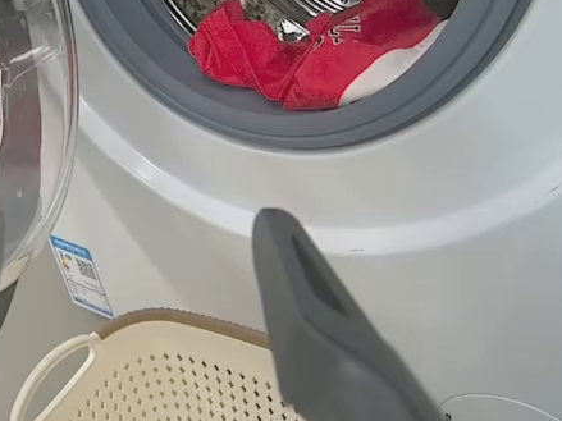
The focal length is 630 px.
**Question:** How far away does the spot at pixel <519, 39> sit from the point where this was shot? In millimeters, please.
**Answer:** 332 millimeters

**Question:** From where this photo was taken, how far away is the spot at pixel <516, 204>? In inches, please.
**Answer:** 14.8 inches

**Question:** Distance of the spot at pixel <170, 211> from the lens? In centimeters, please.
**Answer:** 51.1 centimeters

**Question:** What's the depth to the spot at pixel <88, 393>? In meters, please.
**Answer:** 0.513 meters

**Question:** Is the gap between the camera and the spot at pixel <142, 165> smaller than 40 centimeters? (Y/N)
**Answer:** N

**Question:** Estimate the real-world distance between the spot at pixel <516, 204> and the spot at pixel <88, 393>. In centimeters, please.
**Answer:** 34.6 centimeters

